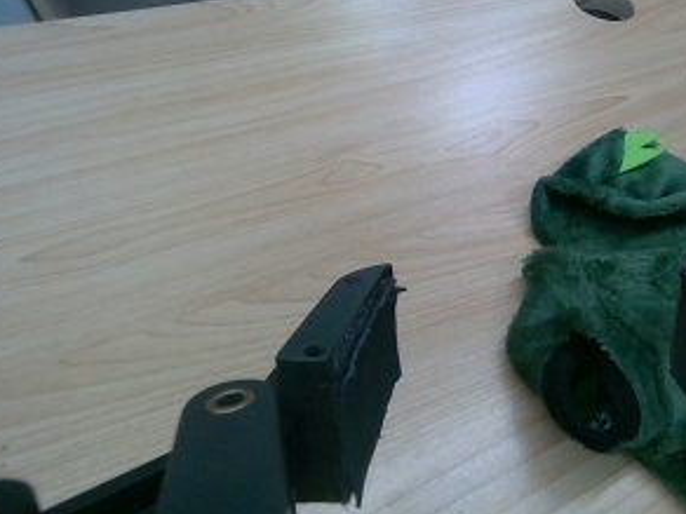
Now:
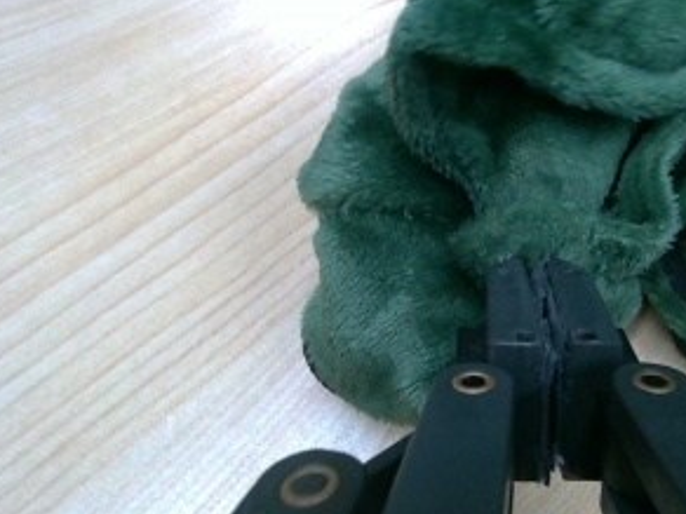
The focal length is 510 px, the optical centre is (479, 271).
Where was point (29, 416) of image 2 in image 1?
out of view
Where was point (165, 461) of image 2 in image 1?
out of view
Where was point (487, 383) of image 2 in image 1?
on the gripper
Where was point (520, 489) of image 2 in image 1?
out of view
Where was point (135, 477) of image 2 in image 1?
out of view
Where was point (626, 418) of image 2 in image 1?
on the gripper
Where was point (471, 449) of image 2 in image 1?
on the gripper
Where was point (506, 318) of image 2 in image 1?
on the gripper
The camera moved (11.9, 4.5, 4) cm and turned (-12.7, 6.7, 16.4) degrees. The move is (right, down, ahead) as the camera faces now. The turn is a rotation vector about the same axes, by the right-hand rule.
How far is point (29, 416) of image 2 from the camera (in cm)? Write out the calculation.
Match in image 1: out of view, so can't triangulate
Depth ≈ 13.1 cm
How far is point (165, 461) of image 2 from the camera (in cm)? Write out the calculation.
Match in image 1: out of view, so can't triangulate
Depth ≈ 13.0 cm
